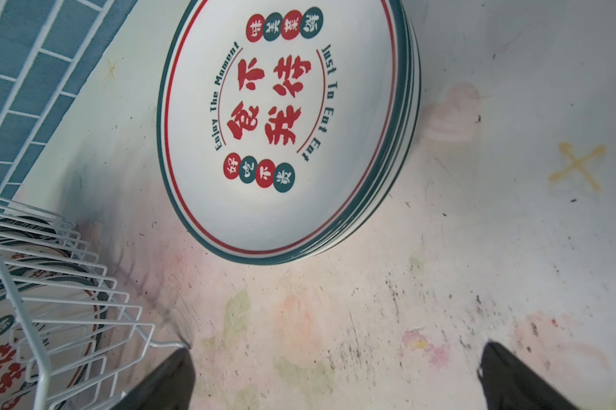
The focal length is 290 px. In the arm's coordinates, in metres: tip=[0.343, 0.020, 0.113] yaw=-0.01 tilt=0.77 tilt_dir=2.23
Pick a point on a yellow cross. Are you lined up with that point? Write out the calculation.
Yellow cross: pixel (578, 166)
Spot straight below the gripper: (414, 297)
Gap right in the image ≈ 0.083 m
Gap up in the image ≈ 0.068 m
Image right, in the arm's axes = (cos(yaw), sin(yaw)) = (cos(-0.01), sin(-0.01)) = (1.000, -0.010)
Image up, in the arm's axes = (-sin(yaw), cos(yaw)) = (0.010, 1.000)
Move = gap right * image right + gap up * image up = 0.083 * (1.000, -0.010) + 0.068 * (0.010, 1.000) = (0.084, 0.067) m
Target = tip + move = (0.343, 0.020) + (0.084, 0.067) = (0.427, 0.087) m
Length of the move = sqrt(0.084^2 + 0.067^2) = 0.107 m
Lined up (within 0.02 m)? 0.107 >= 0.02, so no
